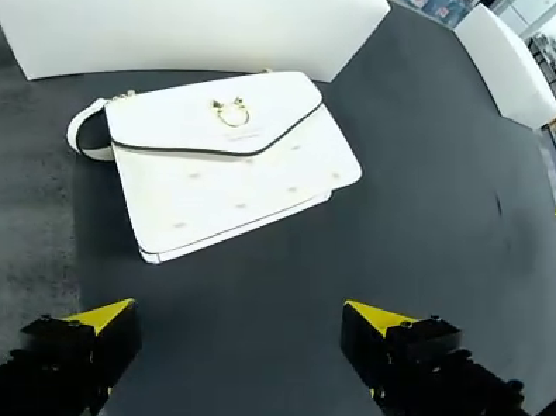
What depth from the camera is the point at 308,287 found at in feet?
0.926

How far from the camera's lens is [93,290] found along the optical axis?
21.0cm

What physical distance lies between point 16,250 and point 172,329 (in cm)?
16.2

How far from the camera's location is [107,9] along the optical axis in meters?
0.184

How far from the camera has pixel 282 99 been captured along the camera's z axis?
0.814 ft

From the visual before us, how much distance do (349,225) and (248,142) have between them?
0.156 meters

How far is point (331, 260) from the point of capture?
0.980ft

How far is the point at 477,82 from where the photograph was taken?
604 millimetres

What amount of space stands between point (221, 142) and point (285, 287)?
0.145 m

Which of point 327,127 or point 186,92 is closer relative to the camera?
point 186,92

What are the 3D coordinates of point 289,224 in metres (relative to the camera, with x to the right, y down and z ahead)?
(0.011, 0.016, 0.292)

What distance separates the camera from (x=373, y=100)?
39.3cm

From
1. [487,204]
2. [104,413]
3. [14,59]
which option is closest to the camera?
[104,413]

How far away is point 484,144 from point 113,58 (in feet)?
2.173

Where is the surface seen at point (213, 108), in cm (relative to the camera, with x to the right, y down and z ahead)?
(-4.9, -7.8, 22.0)

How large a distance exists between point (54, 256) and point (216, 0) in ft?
0.877

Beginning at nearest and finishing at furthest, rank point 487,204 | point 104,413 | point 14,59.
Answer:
1. point 104,413
2. point 14,59
3. point 487,204

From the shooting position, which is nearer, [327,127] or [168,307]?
[168,307]

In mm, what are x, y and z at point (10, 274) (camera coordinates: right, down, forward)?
(-234, 62, 180)

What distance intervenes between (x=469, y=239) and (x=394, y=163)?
0.609 ft

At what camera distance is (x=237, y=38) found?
0.865 feet

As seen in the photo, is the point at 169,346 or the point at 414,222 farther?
the point at 414,222

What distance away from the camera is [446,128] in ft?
1.490
